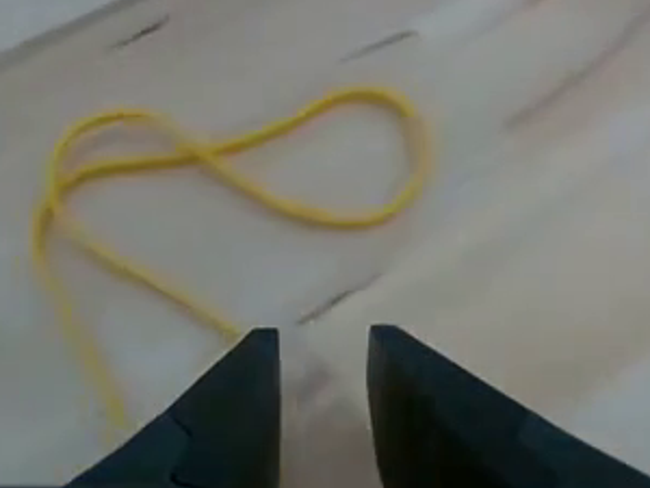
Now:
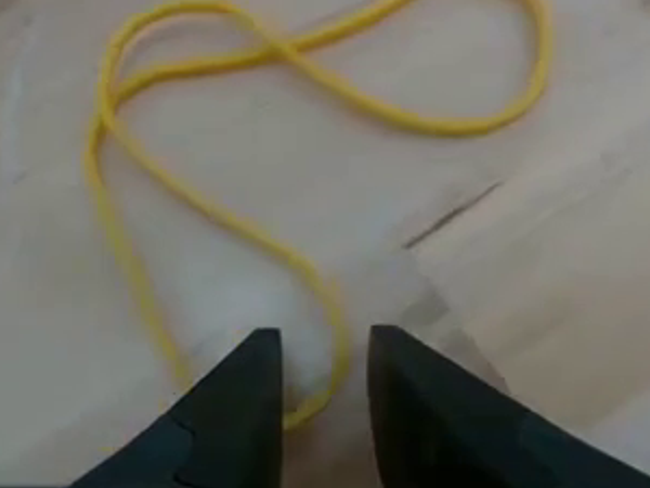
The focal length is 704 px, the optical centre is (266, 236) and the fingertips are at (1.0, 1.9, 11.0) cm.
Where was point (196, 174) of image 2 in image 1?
[128, 255]
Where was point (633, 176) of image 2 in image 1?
[502, 261]
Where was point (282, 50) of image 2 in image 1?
[203, 154]
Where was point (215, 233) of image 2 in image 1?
[144, 304]
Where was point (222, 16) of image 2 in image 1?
[153, 123]
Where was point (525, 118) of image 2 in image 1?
[406, 214]
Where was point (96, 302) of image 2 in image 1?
[34, 362]
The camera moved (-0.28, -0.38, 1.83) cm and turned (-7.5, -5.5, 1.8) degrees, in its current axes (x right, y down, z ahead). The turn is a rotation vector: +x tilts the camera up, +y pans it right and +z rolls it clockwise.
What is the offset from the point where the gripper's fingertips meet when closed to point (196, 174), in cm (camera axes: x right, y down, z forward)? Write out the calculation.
Match in image 1: (128, 255)
Lens distortion: small
With the camera's turn undone = (128, 255) rotated by (7.5, 5.5, -1.8) degrees = (196, 166)
Parallax in y = 166 - 174 = -8 px, too small to triangulate
Estimated depth ~ 12.4 cm
Right of the camera = (x - centre x) * depth / focal length = (196 - 266) * 12.4 / 704 = -1.2 cm
Down from the camera = (y - centre y) * depth / focal length = (174 - 236) * 12.4 / 704 = -1.1 cm
From the fingertips = (right, down, depth) - fingertips = (-1.2, -1.1, 12.4) - (1.0, 1.9, 11.0) = (-2.2, -3.0, 1.4) cm
Between the fingers? no
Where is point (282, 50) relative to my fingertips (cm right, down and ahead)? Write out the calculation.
Match in image 1: (203, 154)
Lens distortion: small, but the parallax is too slight for a reliable depth
Estimated depth ~ 13.0 cm
Right of the camera = (x - centre x) * depth / focal length = (282 - 266) * 13.0 / 704 = 0.3 cm
Down from the camera = (y - centre y) * depth / focal length = (50 - 236) * 13.0 / 704 = -3.4 cm
From the fingertips = (right, down, depth) - fingertips = (0.3, -3.4, 13.0) - (1.0, 1.9, 11.0) = (-0.7, -5.3, 2.0) cm
Between the fingers? no
